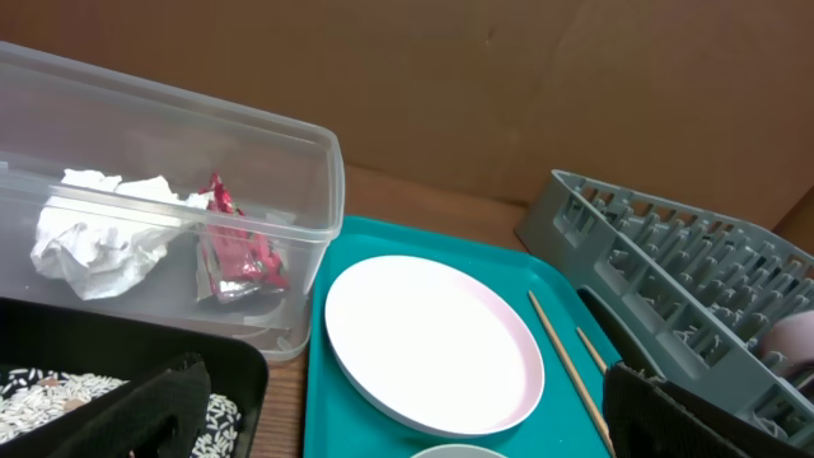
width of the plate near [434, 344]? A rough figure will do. 7 in
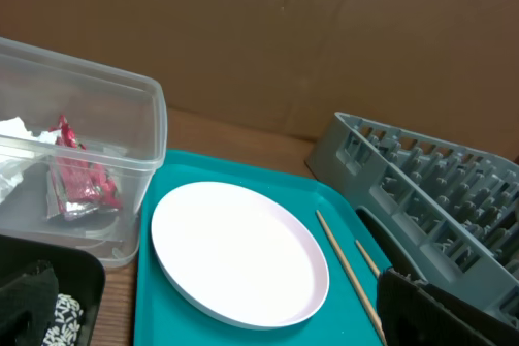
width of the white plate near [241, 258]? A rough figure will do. 7 in
